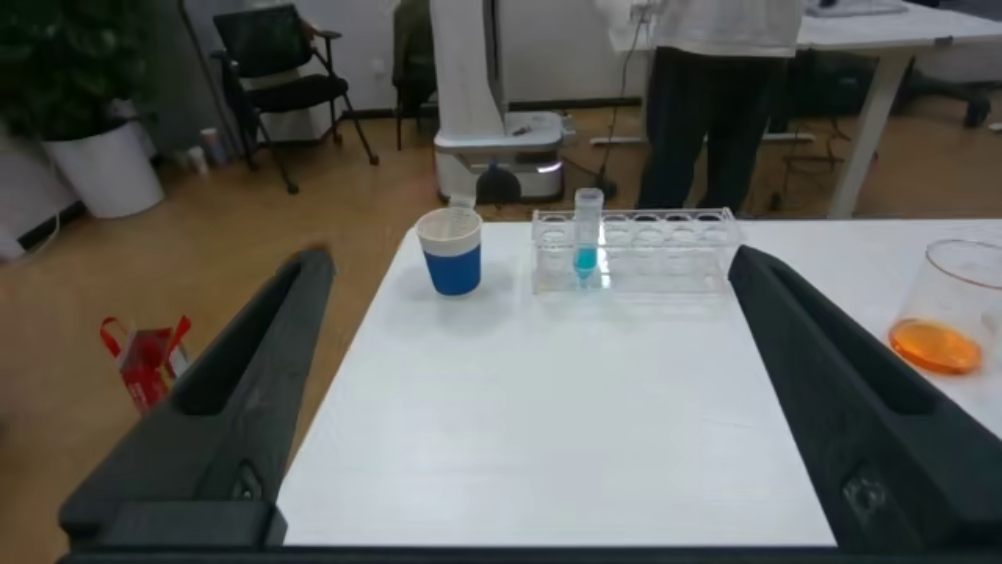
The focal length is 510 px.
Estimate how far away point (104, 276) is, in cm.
211.6
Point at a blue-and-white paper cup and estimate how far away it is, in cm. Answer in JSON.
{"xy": [446, 226], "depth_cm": 61.2}
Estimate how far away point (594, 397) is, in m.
0.48
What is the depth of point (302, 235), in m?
2.26
